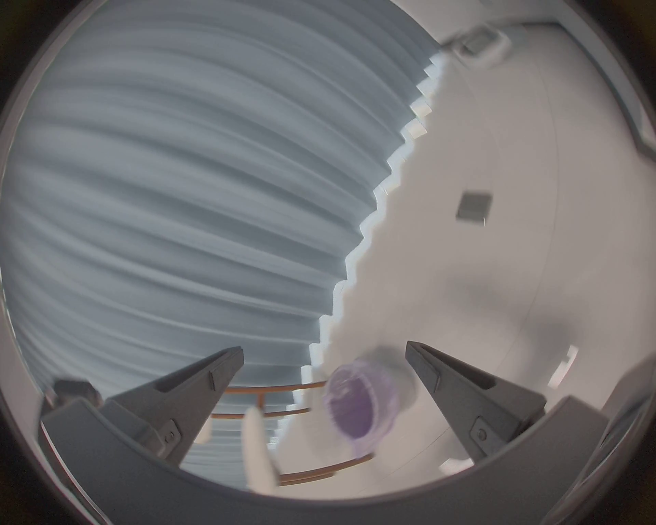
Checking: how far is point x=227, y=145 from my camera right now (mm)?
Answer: 548 mm
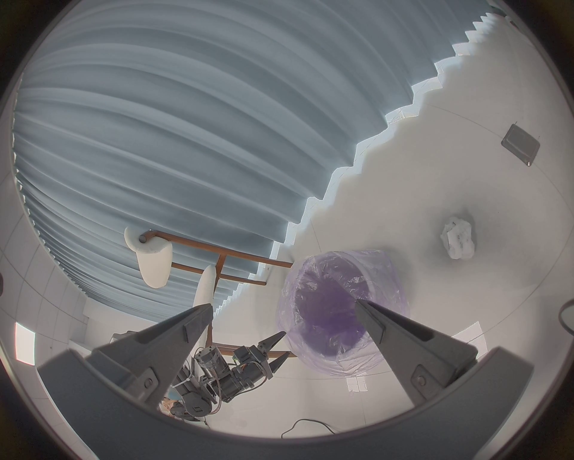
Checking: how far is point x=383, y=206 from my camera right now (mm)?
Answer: 500 mm
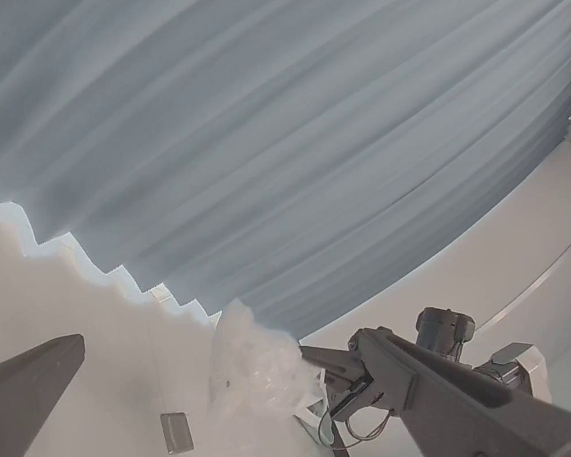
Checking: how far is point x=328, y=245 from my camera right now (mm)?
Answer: 1248 mm
